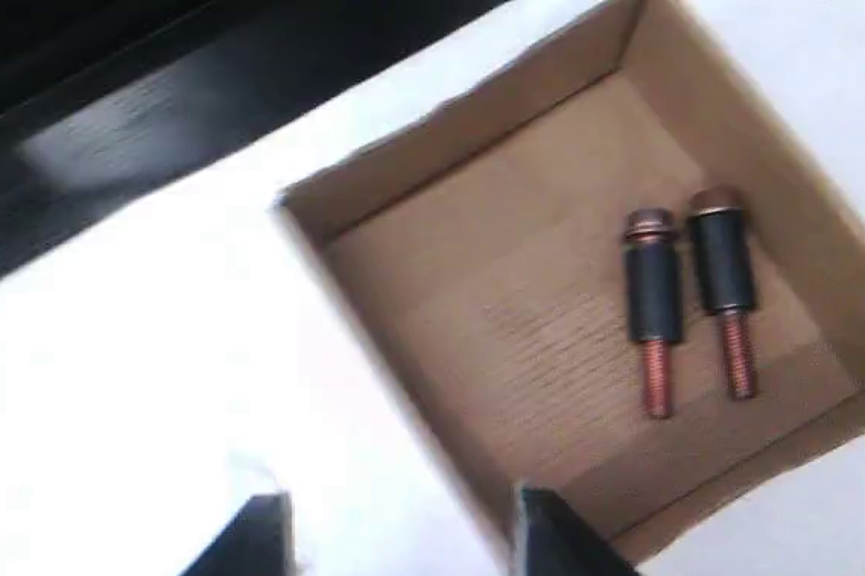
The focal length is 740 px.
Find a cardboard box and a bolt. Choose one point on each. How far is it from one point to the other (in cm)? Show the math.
Cardboard box: pixel (467, 236), depth ~ 29.1 cm
Bolt: pixel (718, 221), depth ~ 27.4 cm
Gap in the image plane ~ 9.0 cm
Depth gap = 29.1 - 27.4 = 1.7 cm
Distance = sqrt(gap in the image plane**2 + depth gap**2) = sqrt(9.0**2 + 1.7**2) = 9.2 cm
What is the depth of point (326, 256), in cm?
29.6
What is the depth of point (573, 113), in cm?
29.4
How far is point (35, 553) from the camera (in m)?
0.292
